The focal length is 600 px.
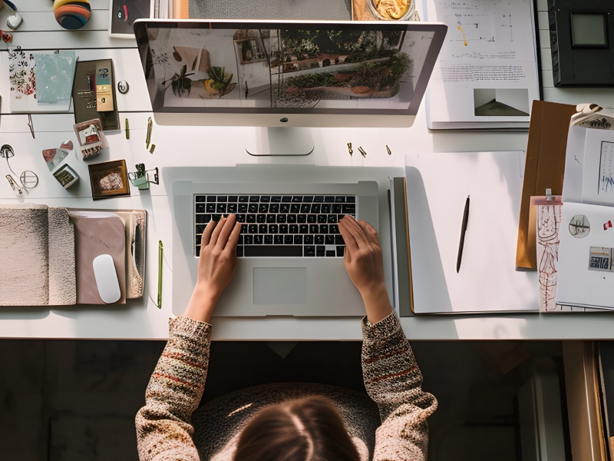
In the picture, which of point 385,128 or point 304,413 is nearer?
point 304,413

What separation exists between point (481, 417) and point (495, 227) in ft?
2.75

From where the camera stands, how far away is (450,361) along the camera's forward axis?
72.0 inches

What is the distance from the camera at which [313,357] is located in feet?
4.86

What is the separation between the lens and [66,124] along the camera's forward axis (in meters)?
1.19

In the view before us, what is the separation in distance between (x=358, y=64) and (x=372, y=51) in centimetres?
5

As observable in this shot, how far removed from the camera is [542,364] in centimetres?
149

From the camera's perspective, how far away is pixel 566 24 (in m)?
1.28

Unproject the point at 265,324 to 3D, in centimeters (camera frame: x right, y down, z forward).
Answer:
(-8, 18, 113)

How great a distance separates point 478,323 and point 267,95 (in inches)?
22.8

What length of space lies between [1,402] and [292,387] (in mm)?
974

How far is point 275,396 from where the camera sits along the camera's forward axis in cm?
129

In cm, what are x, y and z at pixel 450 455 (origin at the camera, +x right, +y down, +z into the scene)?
(42, 65, 178)

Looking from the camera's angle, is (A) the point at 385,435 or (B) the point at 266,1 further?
(A) the point at 385,435

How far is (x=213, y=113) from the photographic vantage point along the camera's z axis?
1119mm

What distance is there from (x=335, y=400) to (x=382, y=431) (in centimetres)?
18

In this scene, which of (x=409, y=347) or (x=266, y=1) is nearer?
(x=266, y=1)

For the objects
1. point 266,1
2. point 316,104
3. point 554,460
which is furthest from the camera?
point 554,460

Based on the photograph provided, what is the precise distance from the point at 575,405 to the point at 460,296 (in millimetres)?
450

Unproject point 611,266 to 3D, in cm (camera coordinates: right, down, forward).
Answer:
(58, 7, 117)

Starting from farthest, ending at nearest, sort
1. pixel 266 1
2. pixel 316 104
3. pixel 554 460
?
pixel 554 460 → pixel 316 104 → pixel 266 1

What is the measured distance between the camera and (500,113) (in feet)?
4.12

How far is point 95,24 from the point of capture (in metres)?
1.24
